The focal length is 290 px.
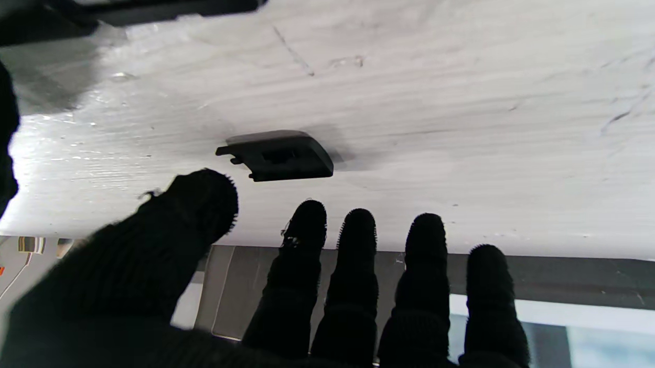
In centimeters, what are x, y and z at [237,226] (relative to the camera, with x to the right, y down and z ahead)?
(-10.6, 5.0, 33.6)

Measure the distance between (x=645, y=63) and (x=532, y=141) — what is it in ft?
0.154

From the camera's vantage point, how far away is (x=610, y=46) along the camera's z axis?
82 mm

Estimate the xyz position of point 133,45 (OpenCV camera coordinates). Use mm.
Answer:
(-68, -48, 99)

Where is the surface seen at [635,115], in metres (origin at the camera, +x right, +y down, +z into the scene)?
(0.117, -0.026, 0.106)

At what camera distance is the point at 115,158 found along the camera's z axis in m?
0.189

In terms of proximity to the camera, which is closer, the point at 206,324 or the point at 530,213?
the point at 530,213

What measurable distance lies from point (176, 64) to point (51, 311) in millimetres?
89

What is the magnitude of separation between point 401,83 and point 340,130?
0.039 m

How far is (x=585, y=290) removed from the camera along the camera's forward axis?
0.373m

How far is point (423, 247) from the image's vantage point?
0.383 ft

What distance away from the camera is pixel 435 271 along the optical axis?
11.1 centimetres

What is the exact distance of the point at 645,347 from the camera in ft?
1.097

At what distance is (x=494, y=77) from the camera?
0.318ft

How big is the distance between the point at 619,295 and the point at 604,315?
3.2 centimetres

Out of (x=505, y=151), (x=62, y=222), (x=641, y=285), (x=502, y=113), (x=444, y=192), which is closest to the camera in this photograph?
(x=502, y=113)

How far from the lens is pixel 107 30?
0.094 m

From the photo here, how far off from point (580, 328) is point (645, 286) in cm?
9.8

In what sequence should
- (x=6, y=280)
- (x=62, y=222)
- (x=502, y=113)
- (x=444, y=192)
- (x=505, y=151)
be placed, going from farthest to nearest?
1. (x=6, y=280)
2. (x=62, y=222)
3. (x=444, y=192)
4. (x=505, y=151)
5. (x=502, y=113)

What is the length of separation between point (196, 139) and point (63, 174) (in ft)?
0.522

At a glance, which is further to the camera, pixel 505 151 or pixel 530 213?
pixel 530 213

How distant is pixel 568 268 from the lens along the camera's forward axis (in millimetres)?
386

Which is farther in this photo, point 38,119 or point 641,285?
point 641,285
